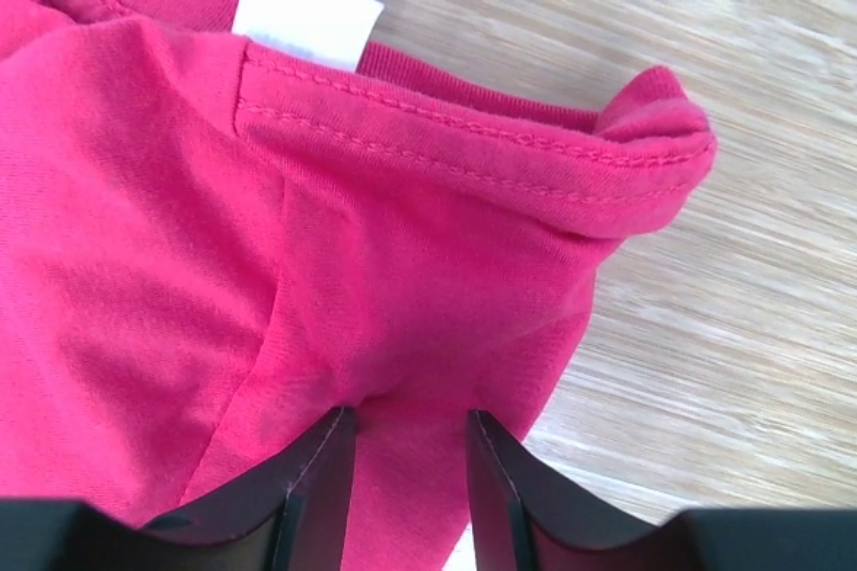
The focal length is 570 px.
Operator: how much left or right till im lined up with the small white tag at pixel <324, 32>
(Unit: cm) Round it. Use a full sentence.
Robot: The TCP must translate sideways to align with the small white tag at pixel <324, 32>, by 2 cm left.
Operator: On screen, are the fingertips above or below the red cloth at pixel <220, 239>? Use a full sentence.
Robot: The fingertips appear below the red cloth at pixel <220, 239> in the photo.
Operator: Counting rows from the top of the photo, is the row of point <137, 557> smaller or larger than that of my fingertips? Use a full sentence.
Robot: The row number is larger for point <137, 557>.
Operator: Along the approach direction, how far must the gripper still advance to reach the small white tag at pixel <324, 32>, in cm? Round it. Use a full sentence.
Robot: Ignoring sideways offset, the small white tag at pixel <324, 32> is ahead of the fingertips along the gripper's axis by 5 cm.
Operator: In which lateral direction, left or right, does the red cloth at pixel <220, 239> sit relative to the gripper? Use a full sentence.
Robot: The red cloth at pixel <220, 239> is positioned to the gripper's left.
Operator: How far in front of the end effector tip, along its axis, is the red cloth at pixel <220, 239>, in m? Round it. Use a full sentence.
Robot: The forward distance from the fingertips along the gripper's pointing direction to the red cloth at pixel <220, 239> is 0.02 m.
